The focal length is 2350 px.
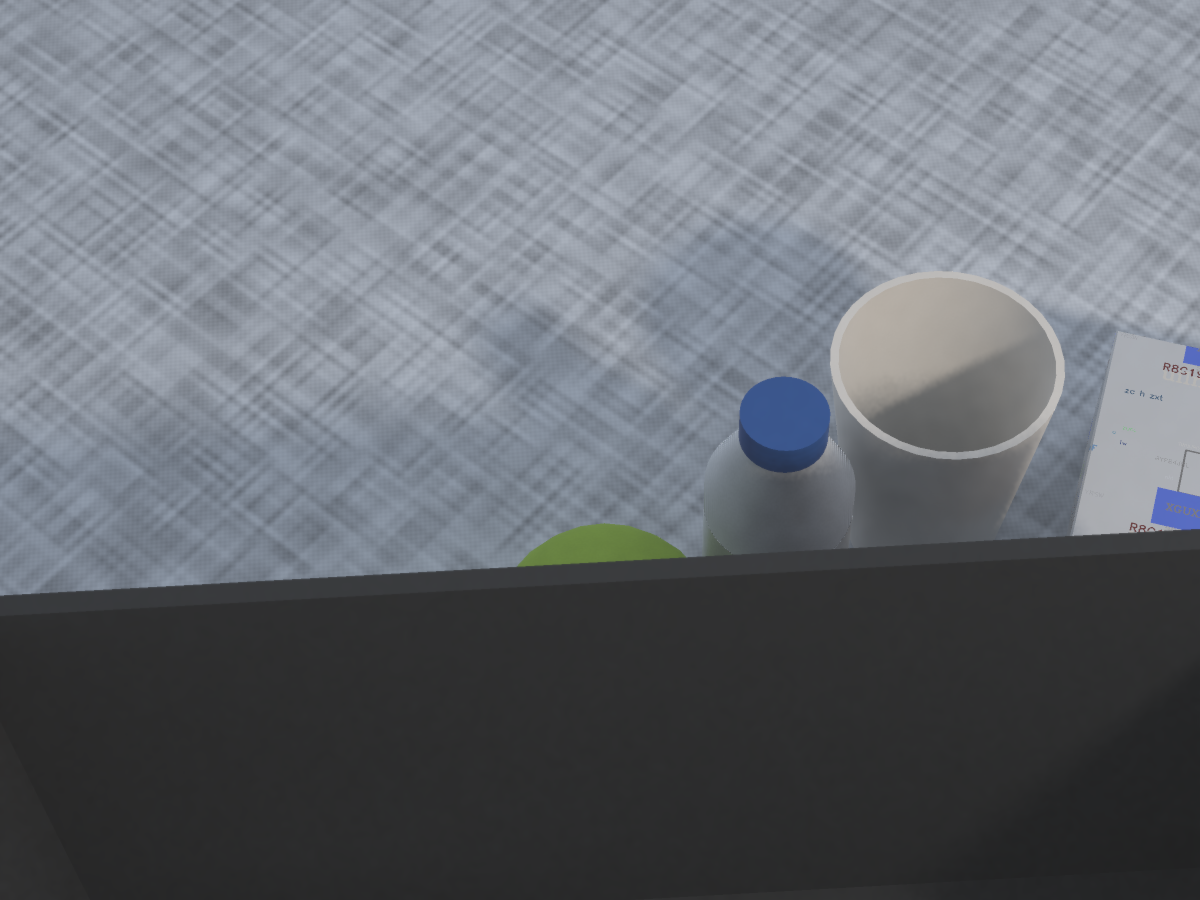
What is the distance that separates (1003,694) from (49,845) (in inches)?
11.95

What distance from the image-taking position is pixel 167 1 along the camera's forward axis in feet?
3.55

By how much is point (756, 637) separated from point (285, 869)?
0.21m

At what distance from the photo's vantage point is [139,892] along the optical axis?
79.8 cm

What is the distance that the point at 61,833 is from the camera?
75.7cm

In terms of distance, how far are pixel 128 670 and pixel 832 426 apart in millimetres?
359

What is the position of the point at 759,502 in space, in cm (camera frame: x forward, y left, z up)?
(79.0, -5.4, -1.8)

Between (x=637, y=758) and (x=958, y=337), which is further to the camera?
(x=958, y=337)

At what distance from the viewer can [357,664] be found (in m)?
0.68

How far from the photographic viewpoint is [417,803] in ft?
2.47

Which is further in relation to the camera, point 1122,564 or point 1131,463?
point 1131,463

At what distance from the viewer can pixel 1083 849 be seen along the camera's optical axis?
80.9 centimetres

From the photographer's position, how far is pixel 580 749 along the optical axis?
72.7 cm

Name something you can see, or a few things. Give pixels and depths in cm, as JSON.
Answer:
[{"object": "cup", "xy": [940, 396], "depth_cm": 89.5}]

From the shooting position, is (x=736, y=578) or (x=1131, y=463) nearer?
(x=736, y=578)

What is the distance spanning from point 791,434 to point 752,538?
4.5 cm

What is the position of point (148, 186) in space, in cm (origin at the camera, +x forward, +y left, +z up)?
(101.9, 19.6, 11.4)

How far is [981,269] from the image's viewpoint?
0.98m
